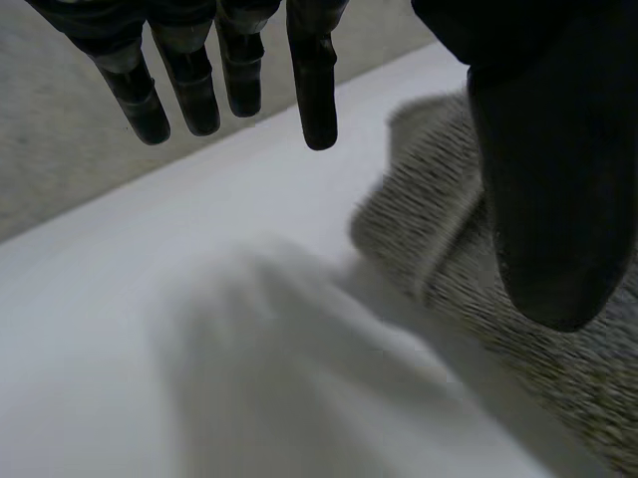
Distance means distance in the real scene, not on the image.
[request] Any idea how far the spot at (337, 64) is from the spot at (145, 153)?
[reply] My estimate is 35.9 cm.
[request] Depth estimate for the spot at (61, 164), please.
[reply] Roughly 49.8 cm from the viewpoint.
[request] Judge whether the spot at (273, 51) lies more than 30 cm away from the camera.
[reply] yes
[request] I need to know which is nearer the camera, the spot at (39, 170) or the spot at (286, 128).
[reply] Going with the spot at (39, 170).
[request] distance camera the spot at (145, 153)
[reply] Around 55.0 cm.
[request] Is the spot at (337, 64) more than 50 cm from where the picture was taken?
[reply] yes
